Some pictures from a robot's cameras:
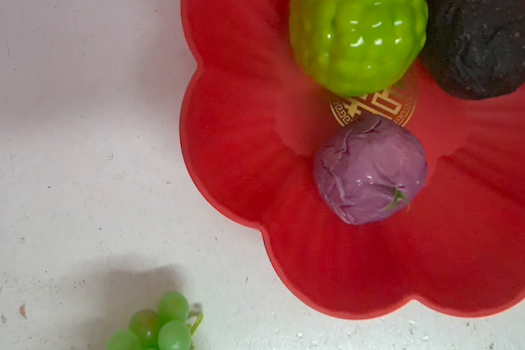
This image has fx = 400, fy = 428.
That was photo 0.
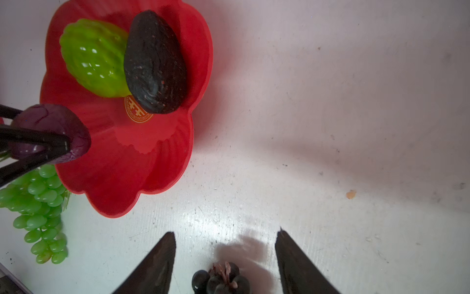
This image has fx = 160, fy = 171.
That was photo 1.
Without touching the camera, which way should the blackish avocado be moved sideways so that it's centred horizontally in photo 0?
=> left
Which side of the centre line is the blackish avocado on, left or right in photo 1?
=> left
